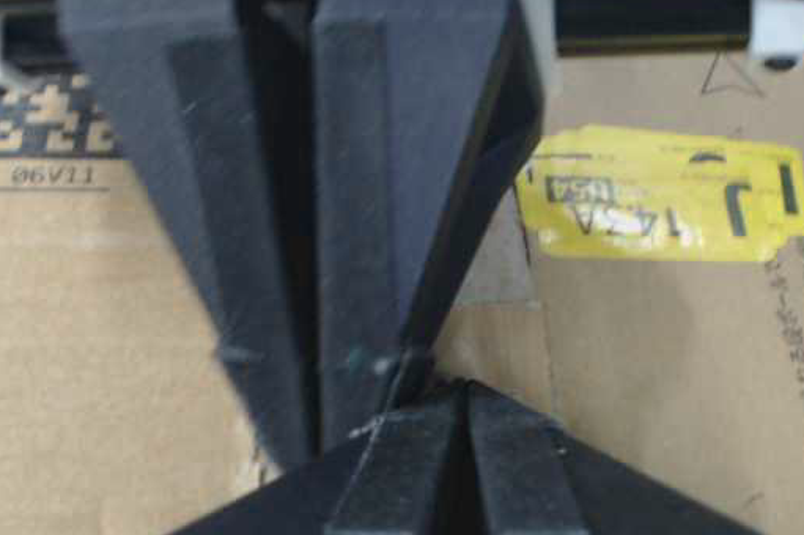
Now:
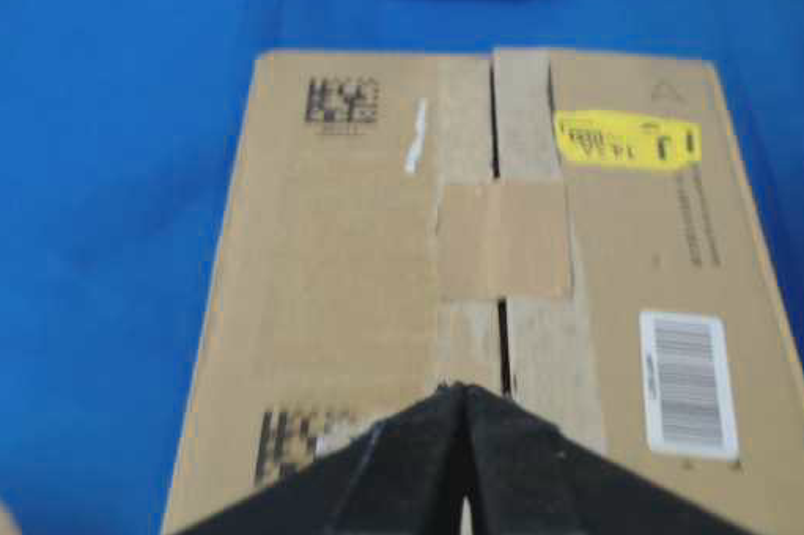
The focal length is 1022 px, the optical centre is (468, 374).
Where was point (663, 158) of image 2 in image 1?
[739, 232]
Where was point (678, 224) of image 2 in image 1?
[790, 407]
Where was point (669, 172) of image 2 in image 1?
[755, 266]
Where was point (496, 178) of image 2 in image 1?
hidden
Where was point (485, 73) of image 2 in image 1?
hidden
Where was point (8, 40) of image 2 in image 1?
out of view
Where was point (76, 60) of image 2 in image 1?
out of view
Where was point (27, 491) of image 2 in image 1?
out of view
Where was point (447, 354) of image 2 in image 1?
out of view
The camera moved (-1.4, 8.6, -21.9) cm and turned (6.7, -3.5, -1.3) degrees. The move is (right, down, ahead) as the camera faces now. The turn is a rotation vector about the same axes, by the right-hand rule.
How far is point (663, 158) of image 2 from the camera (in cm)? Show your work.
In image 1: (739, 232)
Lens distortion: small
Without the rotation = (739, 232) rotated by (-6.7, 3.5, 1.3) degrees = (806, 358)
Parallax in y = 358 - 158 = 200 px
Pixels from centre = 358 - 374 = -16 px
Depth = (focal length · move down - pixels from centre · move ahead) / parallax = (1022 · 8.6 - (-16) · (-21.9)) / 200 = (8789.2 - 350.4) / 200 = 8438.8 / 200 = 42.2 cm
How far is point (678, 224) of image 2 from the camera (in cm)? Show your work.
In image 1: (790, 407)
Lens distortion: small
Without the rotation = (790, 407) rotated by (-6.7, 3.5, 1.3) degrees = (862, 538)
Parallax in y = 538 - 224 = 314 px
Pixels from centre = 538 - 374 = 164 px
Depth = (focal length · move down - pixels from centre · move ahead) / parallax = (1022 · 8.6 - 164 · (-21.9)) / 314 = (8789.2 - (-3591.6)) / 314 = 12380.8 / 314 = 39.4 cm
